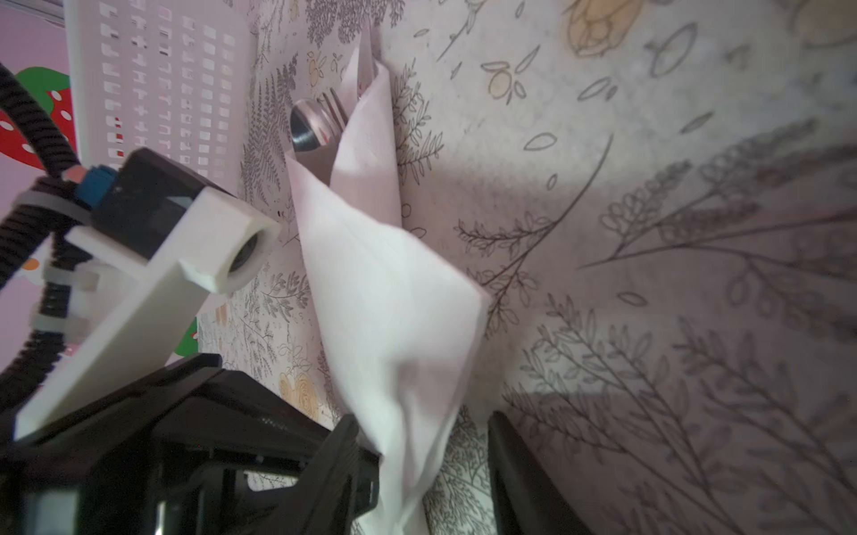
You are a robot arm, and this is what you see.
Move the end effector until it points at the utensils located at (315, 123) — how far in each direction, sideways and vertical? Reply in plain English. The gripper is lined up with the utensils located at (315, 123) once it moves 4.8 cm left and 7.8 cm up.
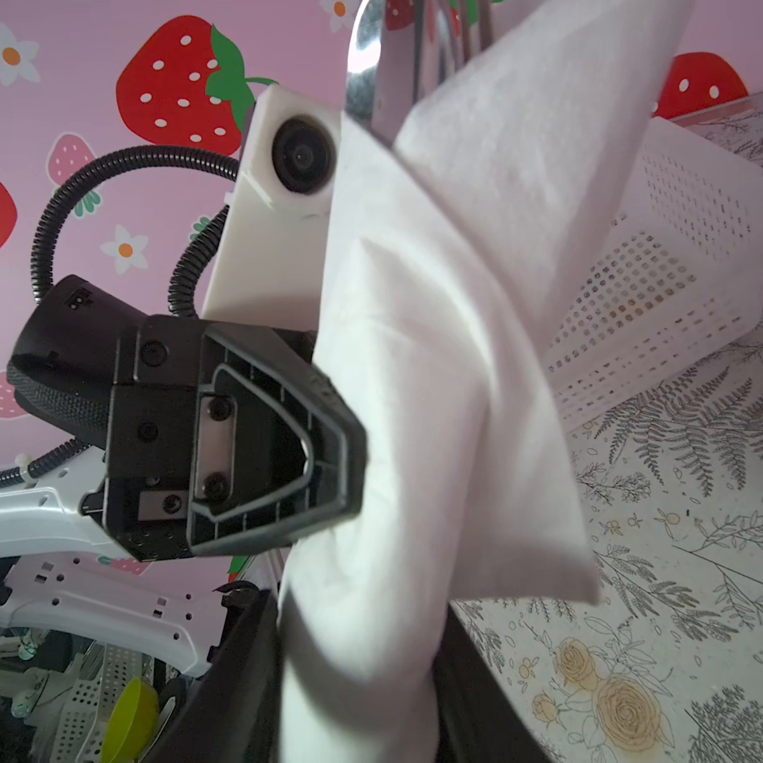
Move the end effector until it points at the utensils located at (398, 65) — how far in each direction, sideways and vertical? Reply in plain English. The gripper is lined up with the utensils located at (398, 65) once it moves 1.1 cm right and 9.9 cm up.
